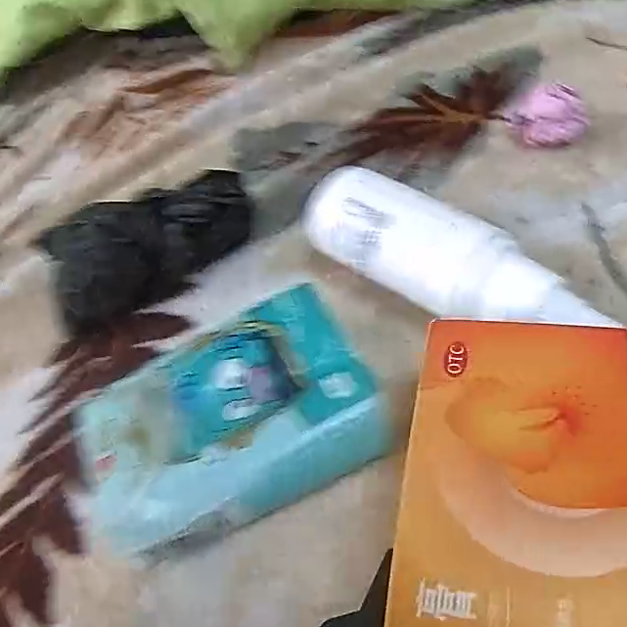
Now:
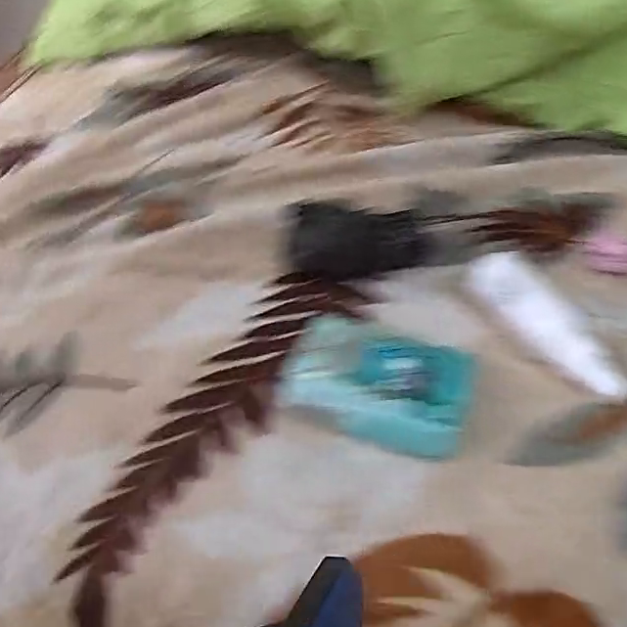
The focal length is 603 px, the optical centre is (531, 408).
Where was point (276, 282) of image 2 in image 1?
[59, 355]
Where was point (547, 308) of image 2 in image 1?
[436, 236]
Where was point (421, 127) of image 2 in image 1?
[257, 67]
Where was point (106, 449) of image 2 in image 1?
out of view
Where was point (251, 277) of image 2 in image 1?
[30, 362]
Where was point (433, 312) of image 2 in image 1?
hidden
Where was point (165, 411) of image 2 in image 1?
out of view
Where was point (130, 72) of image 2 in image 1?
out of view
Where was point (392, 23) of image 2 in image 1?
out of view
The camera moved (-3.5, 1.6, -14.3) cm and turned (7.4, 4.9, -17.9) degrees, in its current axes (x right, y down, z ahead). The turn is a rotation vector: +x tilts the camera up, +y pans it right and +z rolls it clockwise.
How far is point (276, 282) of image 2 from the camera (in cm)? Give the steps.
In image 1: (59, 355)
Lens distortion: too large to triangulate
Depth by eye: about 29.5 cm
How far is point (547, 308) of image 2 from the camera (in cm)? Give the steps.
In image 1: (436, 236)
Lens distortion: too large to triangulate
Depth by eye: about 30.5 cm
